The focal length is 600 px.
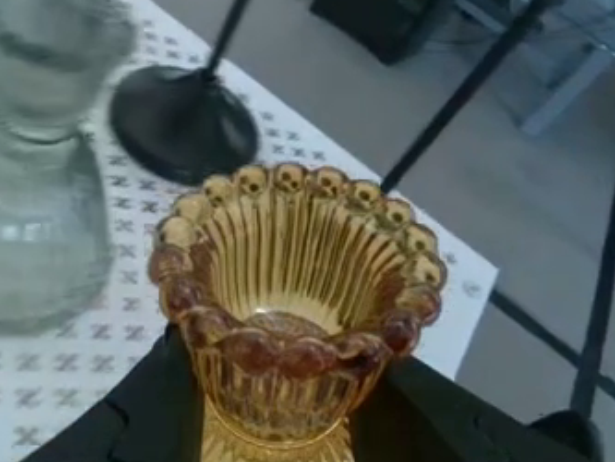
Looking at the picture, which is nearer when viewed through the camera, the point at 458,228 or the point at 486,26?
the point at 458,228

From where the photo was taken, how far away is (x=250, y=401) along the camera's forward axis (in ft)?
0.272

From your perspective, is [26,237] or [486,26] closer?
[26,237]

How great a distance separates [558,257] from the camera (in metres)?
2.335

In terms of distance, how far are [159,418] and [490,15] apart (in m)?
3.533

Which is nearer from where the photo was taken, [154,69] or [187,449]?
[187,449]

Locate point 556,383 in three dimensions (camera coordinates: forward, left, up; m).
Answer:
(1.885, -0.731, -0.455)

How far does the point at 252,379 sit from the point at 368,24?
9.177 ft

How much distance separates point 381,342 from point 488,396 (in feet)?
5.764

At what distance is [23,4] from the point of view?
12.9cm

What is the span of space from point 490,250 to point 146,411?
2186 millimetres

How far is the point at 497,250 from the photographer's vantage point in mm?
2176

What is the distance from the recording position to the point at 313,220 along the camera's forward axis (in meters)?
0.100

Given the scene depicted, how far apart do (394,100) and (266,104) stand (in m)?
2.321

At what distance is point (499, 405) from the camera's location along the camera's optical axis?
1.715 meters

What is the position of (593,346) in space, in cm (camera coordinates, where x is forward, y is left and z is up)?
(207.9, -91.7, -37.8)

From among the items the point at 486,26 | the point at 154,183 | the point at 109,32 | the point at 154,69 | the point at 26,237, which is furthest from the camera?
the point at 486,26

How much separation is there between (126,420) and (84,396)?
116 millimetres

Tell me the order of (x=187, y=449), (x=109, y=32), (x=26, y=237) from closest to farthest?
1. (x=187, y=449)
2. (x=109, y=32)
3. (x=26, y=237)

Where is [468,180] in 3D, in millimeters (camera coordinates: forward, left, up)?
(2387, -597, 191)

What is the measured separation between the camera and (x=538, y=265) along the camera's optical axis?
88.29 inches

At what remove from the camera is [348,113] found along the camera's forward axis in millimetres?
2324

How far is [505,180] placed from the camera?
252.0cm
